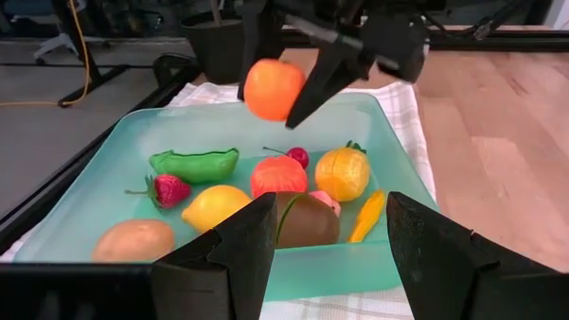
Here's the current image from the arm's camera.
The gripper's remaining advance to be level with the kiwi at (308, 220) is 9.2 centimetres.
For the jaws to point directly at the carrot at (365, 215), the camera frame direction is down.
With the gripper as reference, the potato at (133, 241) sits to the left.
The gap between the jaw tips and the strawberry at (168, 189) is about 21.6 centimetres.
In the left-right direction, the orange at (275, 89) is displaced from the claw by 3.5 centimetres left.
Seen from the wrist camera, the potato at (133, 241) sits off the gripper axis vertically, at 7.7 centimetres down.
Looking down the gripper's axis, the fingertips are behind the potato at (133, 241) by 8.3 centimetres.
The hand-frame displacement from the fingertips to the lemon at (218, 206) is 7.9 centimetres left, 6.6 centimetres down and 11.5 centimetres forward.
